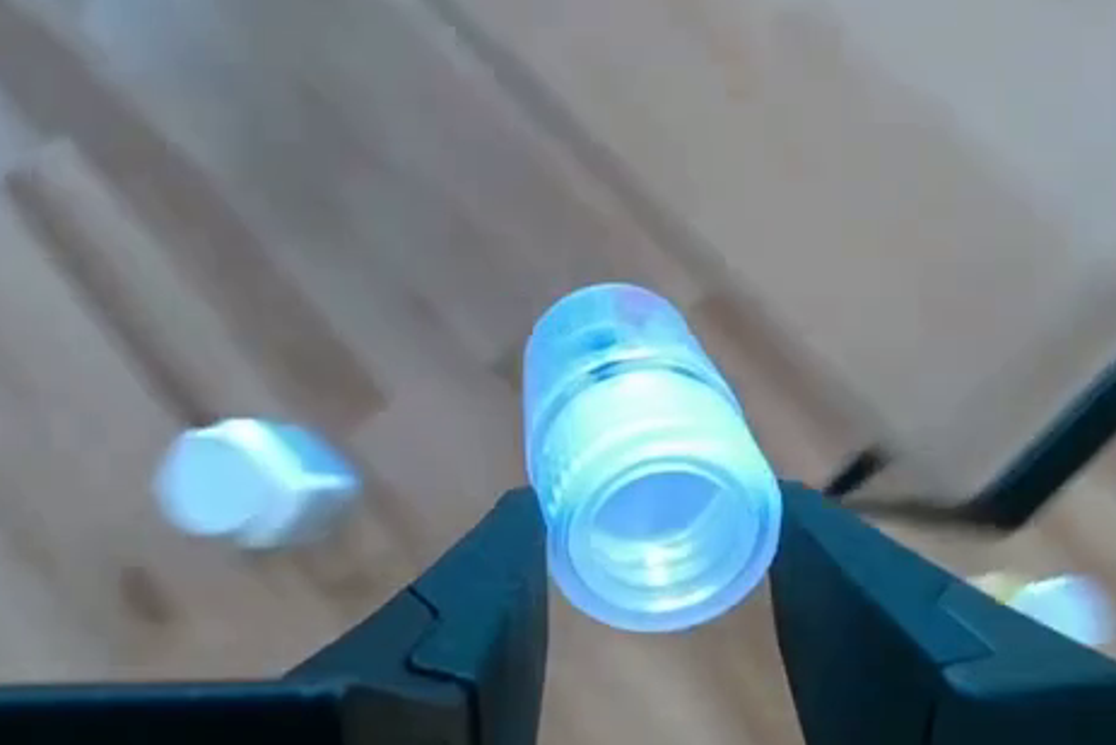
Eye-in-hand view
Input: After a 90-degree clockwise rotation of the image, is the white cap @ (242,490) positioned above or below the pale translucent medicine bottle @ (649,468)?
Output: Above
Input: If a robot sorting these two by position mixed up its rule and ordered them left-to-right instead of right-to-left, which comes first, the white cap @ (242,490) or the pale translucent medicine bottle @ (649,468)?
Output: The white cap
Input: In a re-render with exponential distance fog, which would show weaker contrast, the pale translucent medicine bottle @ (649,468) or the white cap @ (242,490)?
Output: The white cap
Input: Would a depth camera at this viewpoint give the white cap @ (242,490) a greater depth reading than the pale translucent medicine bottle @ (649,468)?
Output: Yes
